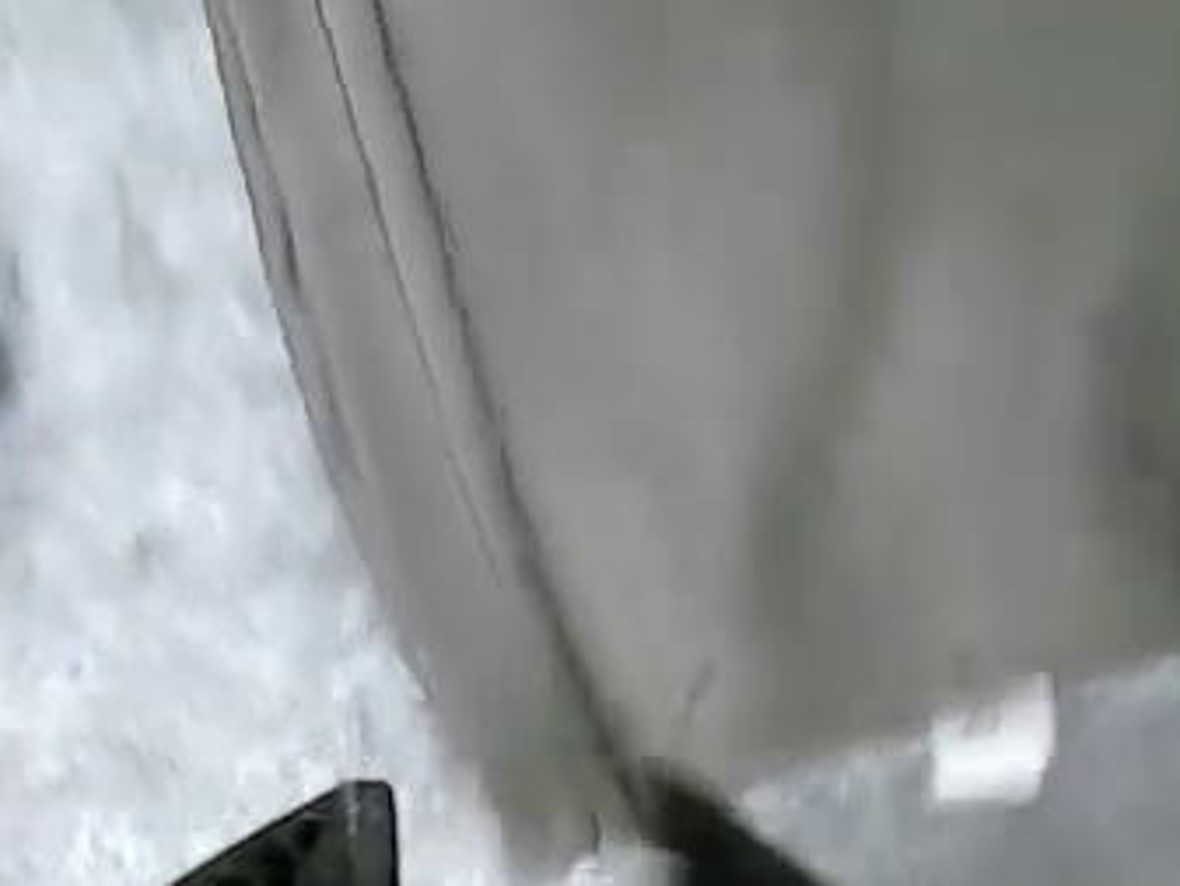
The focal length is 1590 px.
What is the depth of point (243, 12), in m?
0.190
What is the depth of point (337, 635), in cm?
22.9
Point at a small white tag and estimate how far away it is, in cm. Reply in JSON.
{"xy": [996, 747], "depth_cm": 23.3}
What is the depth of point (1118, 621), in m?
0.220
